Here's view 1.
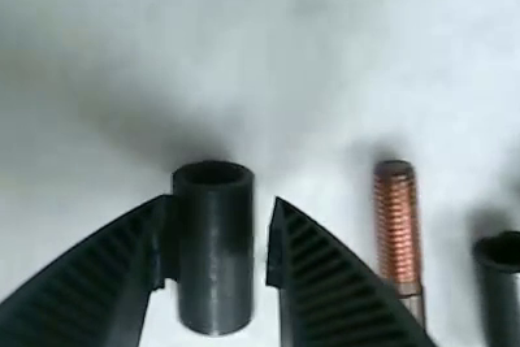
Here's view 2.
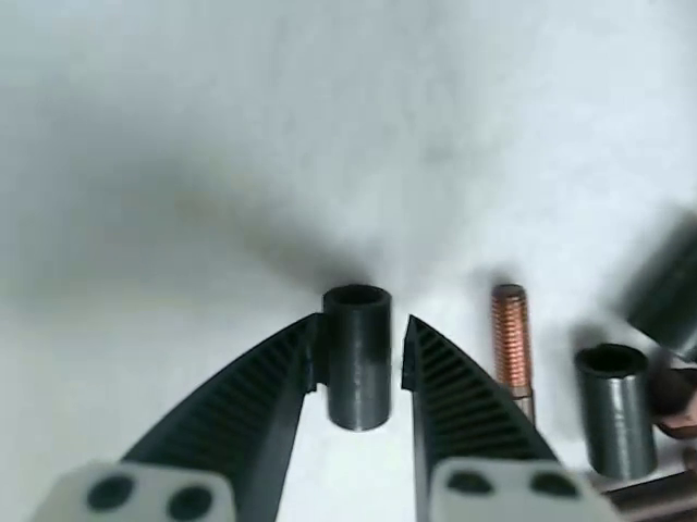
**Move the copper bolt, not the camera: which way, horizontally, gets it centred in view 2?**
left

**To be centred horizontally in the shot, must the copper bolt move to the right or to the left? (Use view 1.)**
left

